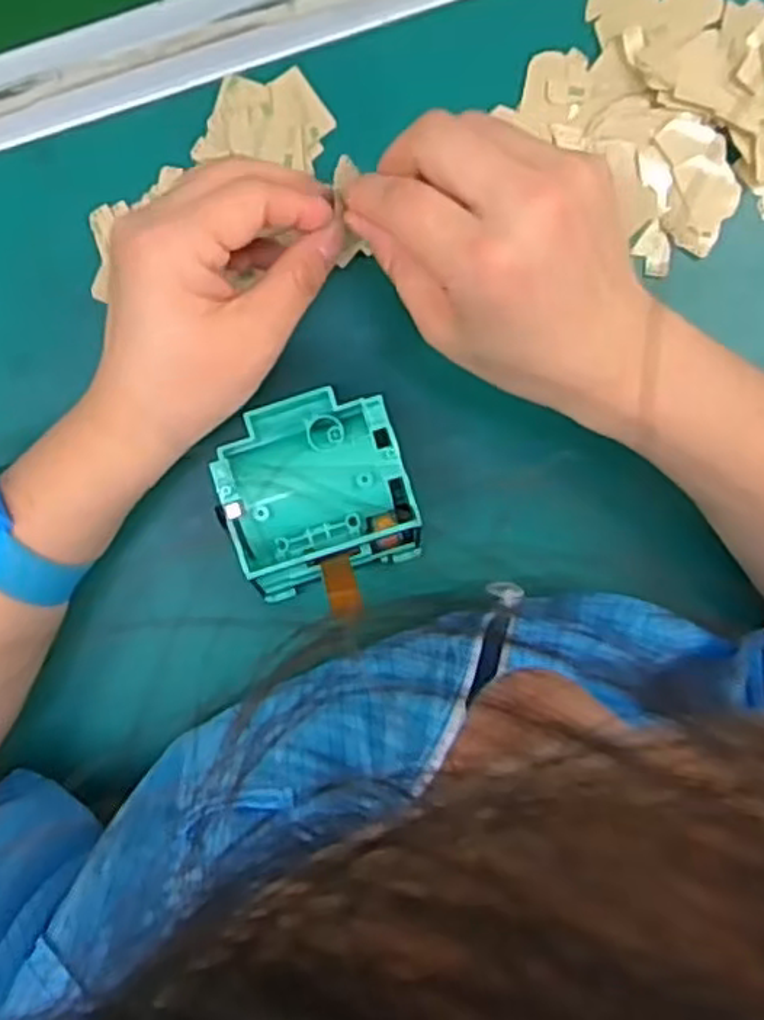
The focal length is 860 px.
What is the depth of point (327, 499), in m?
0.338
